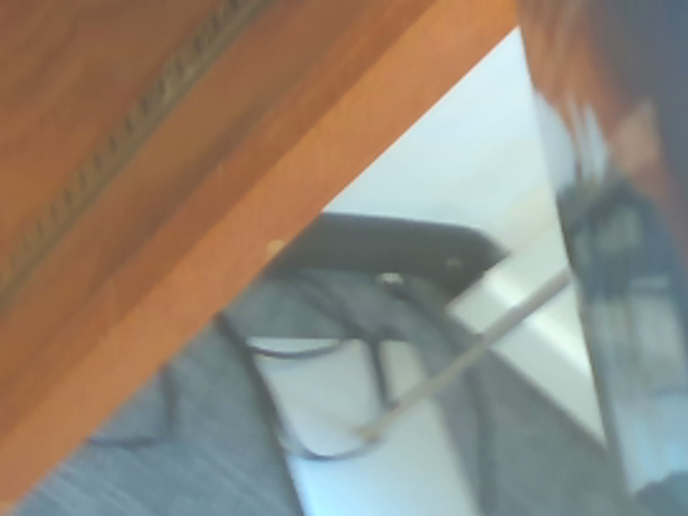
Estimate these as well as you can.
The range from the camera to pixel (279, 398) is 1.504 m.
The range from the camera to pixel (130, 337) is 0.577 m.
The range from the camera to pixel (567, 383) is 1.786 m.
The range from the camera to pixel (74, 18) is 0.623 m.
The range from the camera to pixel (132, 150) is 0.589 m.
